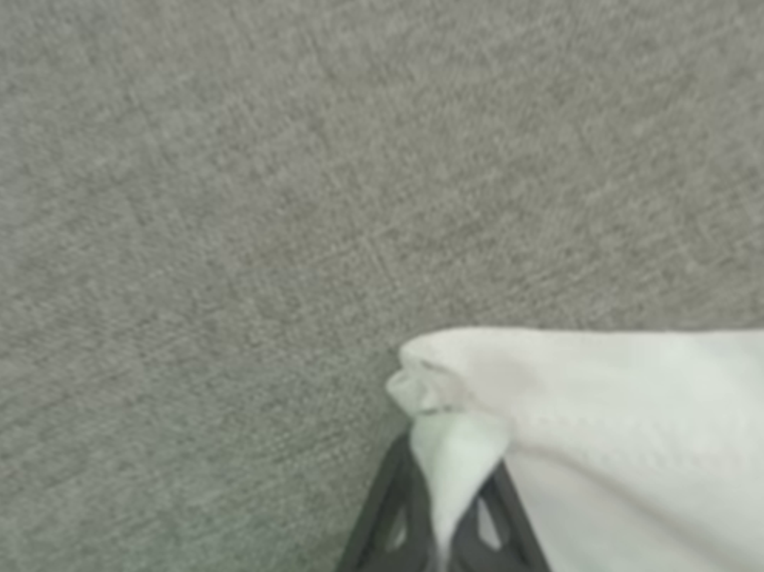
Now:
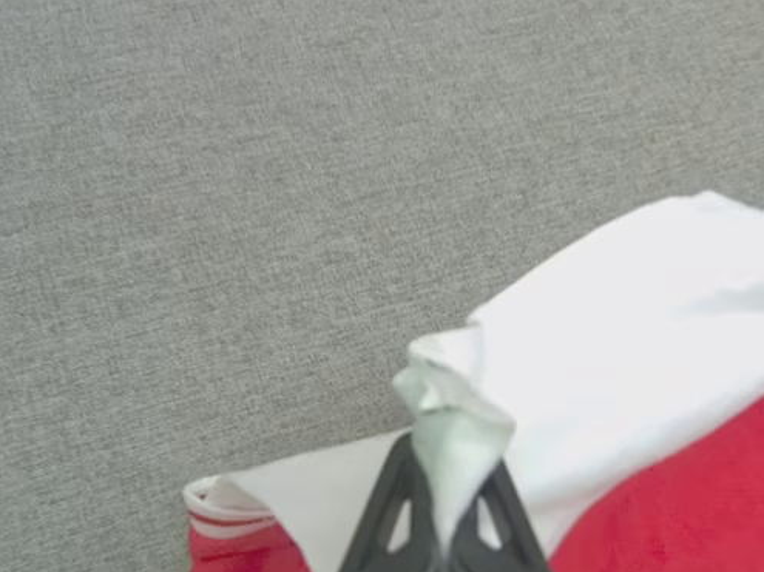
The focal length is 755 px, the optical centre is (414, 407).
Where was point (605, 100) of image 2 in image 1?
out of view
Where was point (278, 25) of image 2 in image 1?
[329, 162]
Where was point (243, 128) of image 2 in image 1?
[284, 483]
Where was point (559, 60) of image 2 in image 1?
out of view
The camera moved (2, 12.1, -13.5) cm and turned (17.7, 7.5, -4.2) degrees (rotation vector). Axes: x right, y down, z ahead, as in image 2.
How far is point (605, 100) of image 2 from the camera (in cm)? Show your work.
In image 1: out of view, so can't triangulate
Depth ≈ 24.4 cm
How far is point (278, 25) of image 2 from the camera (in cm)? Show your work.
In image 1: (329, 162)
Lens distortion: small
With the camera's turn undone = (329, 162) rotated by (-17.7, -7.5, 4.2) degrees = (243, 392)
Parallax in y = 392 − 25 = 367 px
Pixels from centre = 392 − 407 = -15 px
Depth = (focal length × move down − pixels from centre × move ahead) ÷ parallax = (755 × 12.1 − (-15) × (-13.5)) ÷ 367 = (9135.5 − 202.5) ÷ 367 = 8933 ÷ 367 = 24.3 cm
